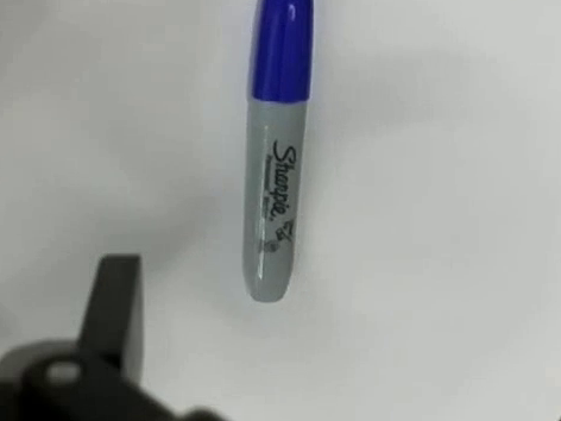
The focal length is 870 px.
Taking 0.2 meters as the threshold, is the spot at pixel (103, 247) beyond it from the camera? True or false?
True
